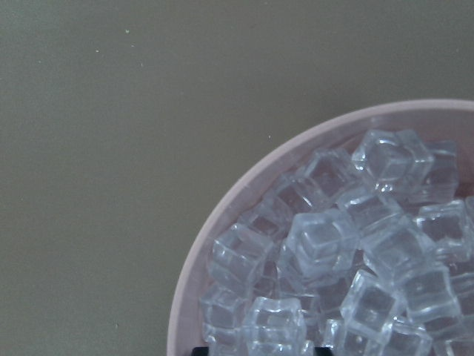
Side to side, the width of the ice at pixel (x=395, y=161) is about 0.033 meters.
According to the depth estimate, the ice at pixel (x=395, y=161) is 0.149 meters from the camera.
